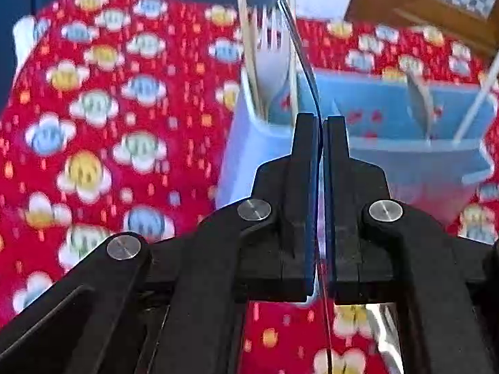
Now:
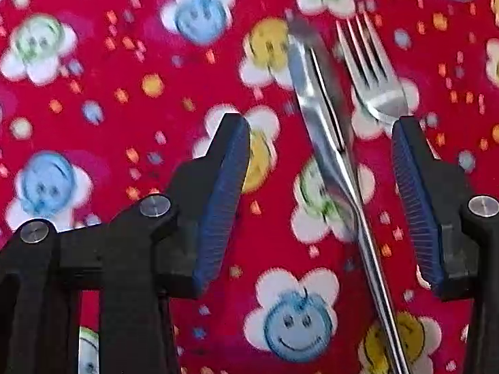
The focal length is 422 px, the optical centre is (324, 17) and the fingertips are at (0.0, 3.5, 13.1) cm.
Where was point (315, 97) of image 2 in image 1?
[389, 342]
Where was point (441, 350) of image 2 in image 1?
out of view
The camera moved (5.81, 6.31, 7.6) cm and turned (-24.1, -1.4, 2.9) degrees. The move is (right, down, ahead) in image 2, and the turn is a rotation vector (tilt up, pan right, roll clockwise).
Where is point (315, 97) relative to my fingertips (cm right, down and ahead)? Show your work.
Match in image 1: (389, 342)
Lens distortion: too large to triangulate
Depth: about 17.6 cm
Right of the camera = (x - centre x) * depth / focal length = (315 - 324) * 17.6 / 422 = -0.4 cm
Down from the camera = (y - centre y) * depth / focal length = (97 - 17) * 17.6 / 422 = 3.3 cm
Offset = (right, down, depth) - fingertips = (-0.4, 3.3, 17.6) - (0.0, 3.5, 13.1) = (-0.4, -0.2, 4.5) cm
Between the fingers? no
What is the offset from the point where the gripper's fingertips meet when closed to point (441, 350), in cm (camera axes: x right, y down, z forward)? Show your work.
Match in image 1: out of view, so can't triangulate
Depth: about 12.7 cm
Right of the camera: about 4.8 cm
Down from the camera: about 13.6 cm
Offset = (right, down, depth) - fingertips = (4.8, 13.6, 12.7) - (0.0, 3.5, 13.1) = (4.8, 10.1, -0.4) cm
Between the fingers? no
